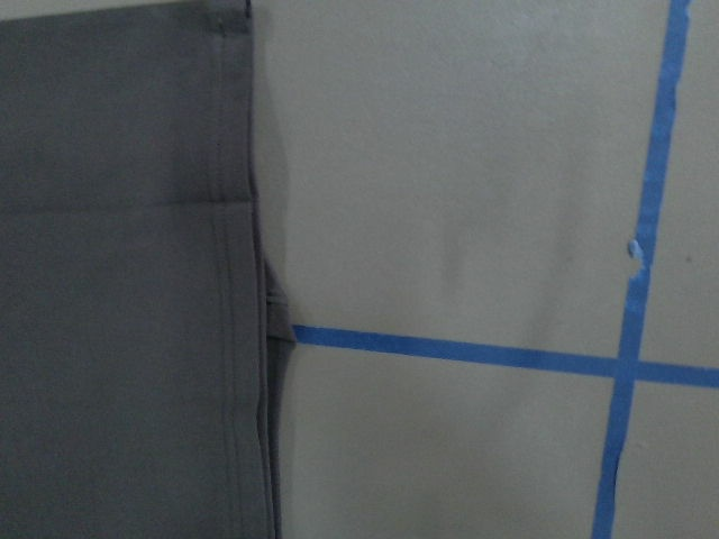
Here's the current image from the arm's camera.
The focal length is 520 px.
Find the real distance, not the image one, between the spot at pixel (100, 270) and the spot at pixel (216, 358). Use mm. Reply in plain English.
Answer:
They're about 77 millimetres apart.
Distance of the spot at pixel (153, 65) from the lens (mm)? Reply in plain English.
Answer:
It's about 265 millimetres away.
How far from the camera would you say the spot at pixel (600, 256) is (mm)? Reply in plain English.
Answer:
It's 253 millimetres away.
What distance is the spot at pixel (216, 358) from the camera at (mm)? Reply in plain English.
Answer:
Looks like 271 millimetres.
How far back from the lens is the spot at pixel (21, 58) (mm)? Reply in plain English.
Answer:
Around 270 millimetres.
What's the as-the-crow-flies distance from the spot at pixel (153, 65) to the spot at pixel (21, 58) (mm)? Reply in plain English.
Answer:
Estimated: 72 millimetres.
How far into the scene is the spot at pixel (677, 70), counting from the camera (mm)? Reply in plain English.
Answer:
It's 243 millimetres away.
